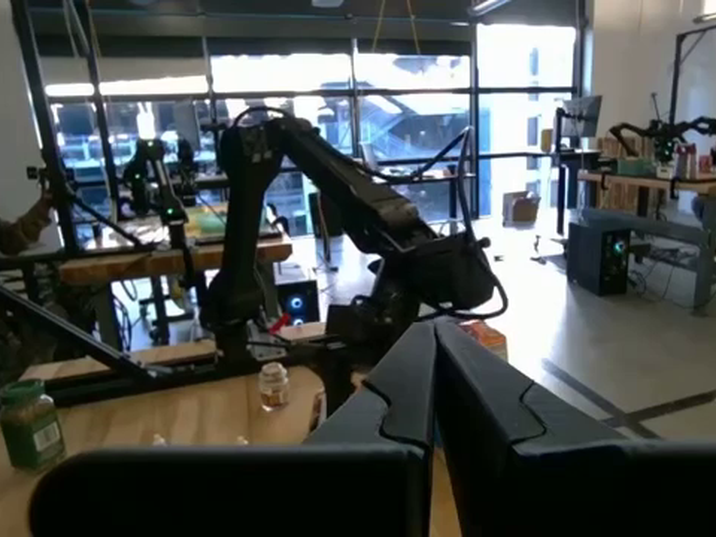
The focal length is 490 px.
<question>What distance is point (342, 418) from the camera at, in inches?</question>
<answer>About 2.6 in.</answer>
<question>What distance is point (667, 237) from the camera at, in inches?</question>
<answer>About 123.2 in.</answer>
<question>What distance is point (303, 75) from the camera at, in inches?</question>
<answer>About 158.0 in.</answer>
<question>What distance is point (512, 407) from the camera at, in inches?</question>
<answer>About 2.6 in.</answer>
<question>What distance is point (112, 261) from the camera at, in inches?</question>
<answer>About 65.5 in.</answer>
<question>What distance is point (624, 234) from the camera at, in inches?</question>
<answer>About 130.7 in.</answer>
